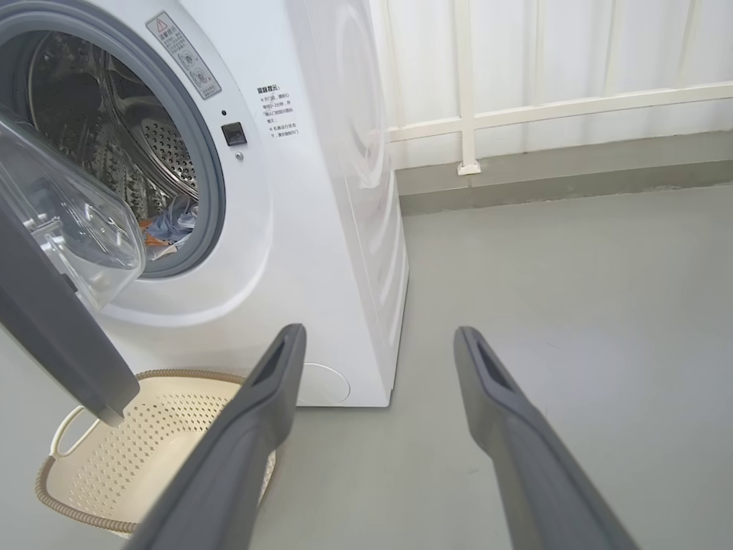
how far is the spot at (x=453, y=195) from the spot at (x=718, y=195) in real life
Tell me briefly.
approx 64 cm
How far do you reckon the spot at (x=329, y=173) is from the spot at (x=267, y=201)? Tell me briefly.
About 8 cm.
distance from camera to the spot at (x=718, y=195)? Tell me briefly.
It's about 88 cm away.
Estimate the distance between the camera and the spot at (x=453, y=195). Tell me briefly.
Depth: 105 cm.
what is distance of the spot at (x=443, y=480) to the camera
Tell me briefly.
Roughly 48 cm from the viewpoint.
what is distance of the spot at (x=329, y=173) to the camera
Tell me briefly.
It's roughly 36 cm from the lens.
